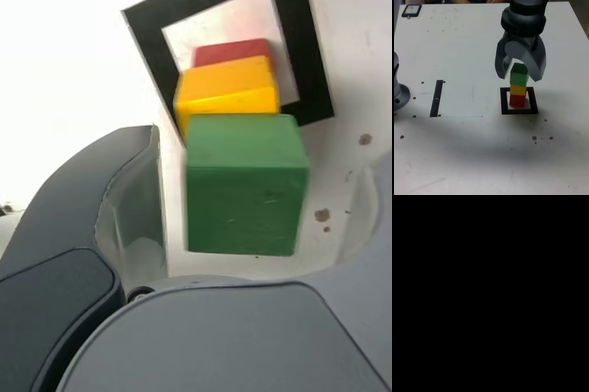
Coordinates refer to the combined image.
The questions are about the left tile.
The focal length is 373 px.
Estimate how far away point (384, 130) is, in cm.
22.9
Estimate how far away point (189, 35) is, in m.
0.215
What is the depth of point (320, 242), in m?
0.285
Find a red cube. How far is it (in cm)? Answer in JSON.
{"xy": [229, 53], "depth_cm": 20.6}
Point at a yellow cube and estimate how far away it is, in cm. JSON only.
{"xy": [226, 88], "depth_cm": 15.2}
